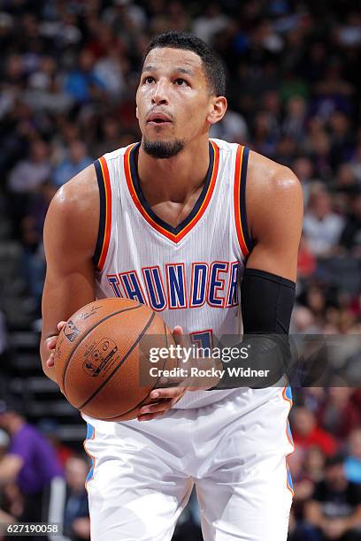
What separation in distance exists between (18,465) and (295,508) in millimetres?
2449

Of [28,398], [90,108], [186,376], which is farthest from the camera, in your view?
[90,108]

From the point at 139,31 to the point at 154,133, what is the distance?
711 inches

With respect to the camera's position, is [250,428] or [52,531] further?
[52,531]

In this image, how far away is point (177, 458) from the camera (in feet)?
24.7

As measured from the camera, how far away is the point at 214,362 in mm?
7129

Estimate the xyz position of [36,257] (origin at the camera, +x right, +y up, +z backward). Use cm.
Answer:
(-161, 14, -1980)

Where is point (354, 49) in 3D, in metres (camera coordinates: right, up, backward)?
(2.52, 3.20, -25.69)

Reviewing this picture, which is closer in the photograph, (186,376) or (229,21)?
(186,376)

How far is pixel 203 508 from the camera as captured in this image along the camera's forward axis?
302 inches

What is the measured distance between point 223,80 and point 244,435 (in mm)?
1673

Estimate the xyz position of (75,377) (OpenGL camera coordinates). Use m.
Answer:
(-0.40, -0.41, -6.68)

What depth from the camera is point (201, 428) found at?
299 inches

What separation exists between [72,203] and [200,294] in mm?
697

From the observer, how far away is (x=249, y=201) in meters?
7.54

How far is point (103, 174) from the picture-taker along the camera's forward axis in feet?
25.2

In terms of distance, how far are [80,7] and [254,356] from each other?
751 inches

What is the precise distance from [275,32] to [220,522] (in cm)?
1989

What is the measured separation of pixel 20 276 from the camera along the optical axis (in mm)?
20062

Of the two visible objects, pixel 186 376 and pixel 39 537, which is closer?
pixel 186 376

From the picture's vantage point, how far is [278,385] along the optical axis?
7762 millimetres

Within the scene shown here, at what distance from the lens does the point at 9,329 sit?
19.1m

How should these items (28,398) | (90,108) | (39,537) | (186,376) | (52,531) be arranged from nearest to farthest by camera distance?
(186,376), (52,531), (39,537), (28,398), (90,108)
